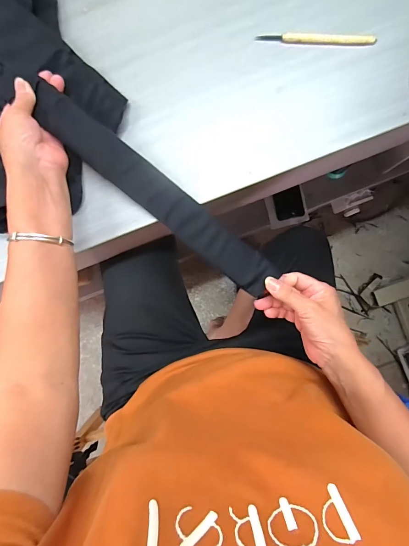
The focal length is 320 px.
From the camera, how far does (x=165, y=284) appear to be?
51.6 centimetres

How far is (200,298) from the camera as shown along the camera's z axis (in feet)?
3.699

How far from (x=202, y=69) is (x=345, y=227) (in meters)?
0.848

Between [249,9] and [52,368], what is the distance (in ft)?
1.568

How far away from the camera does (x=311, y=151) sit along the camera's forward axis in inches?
15.82

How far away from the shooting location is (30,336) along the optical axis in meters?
0.296

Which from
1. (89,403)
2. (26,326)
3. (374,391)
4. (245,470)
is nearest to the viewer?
(245,470)

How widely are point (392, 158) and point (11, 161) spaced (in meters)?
0.936

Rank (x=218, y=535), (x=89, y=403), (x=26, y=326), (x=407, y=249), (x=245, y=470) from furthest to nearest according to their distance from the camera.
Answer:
1. (x=407, y=249)
2. (x=89, y=403)
3. (x=26, y=326)
4. (x=245, y=470)
5. (x=218, y=535)

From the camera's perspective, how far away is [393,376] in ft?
3.590

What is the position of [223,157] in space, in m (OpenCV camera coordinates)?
(0.024, -0.147, 0.404)

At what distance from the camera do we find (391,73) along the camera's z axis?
0.396 meters

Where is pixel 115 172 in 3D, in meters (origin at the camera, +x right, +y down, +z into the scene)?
(-0.109, -0.123, 0.387)

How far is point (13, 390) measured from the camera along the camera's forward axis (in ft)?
0.911

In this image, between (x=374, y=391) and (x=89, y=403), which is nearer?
(x=374, y=391)

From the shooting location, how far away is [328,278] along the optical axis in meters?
0.643

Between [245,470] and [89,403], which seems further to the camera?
[89,403]

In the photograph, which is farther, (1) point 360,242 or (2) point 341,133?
(1) point 360,242

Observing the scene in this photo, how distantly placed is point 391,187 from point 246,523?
1145mm

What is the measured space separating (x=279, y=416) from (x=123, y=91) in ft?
1.403

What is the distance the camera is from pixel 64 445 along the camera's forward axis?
0.895 feet

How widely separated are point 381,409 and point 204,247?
27.4 centimetres

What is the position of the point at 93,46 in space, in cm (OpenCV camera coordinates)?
(-14.2, -28.9, 40.5)
